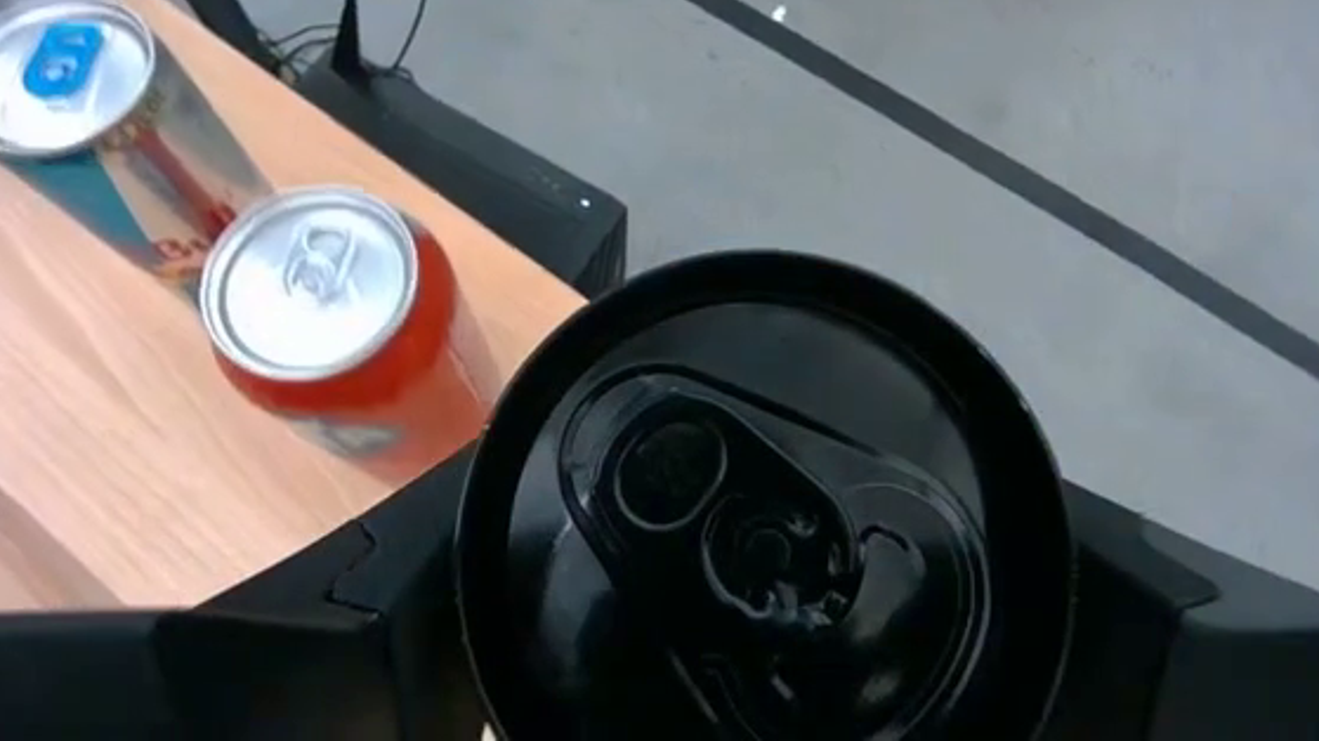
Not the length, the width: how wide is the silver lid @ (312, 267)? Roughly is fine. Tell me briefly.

Around 55 millimetres across.

